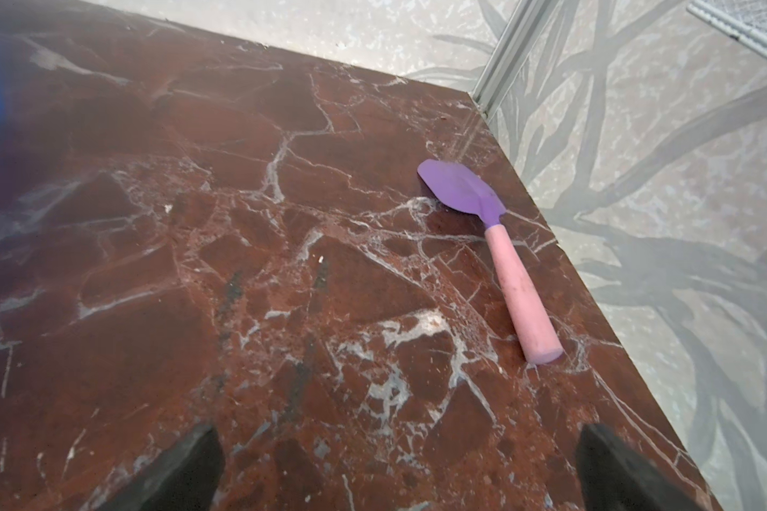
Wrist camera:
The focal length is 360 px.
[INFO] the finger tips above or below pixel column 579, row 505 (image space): Above.
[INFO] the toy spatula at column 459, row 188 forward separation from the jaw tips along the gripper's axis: 25.5 centimetres.
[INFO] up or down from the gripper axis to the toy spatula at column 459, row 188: Down.
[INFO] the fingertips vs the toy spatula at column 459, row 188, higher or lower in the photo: Lower.
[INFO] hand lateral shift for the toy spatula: 6.3 centimetres right.
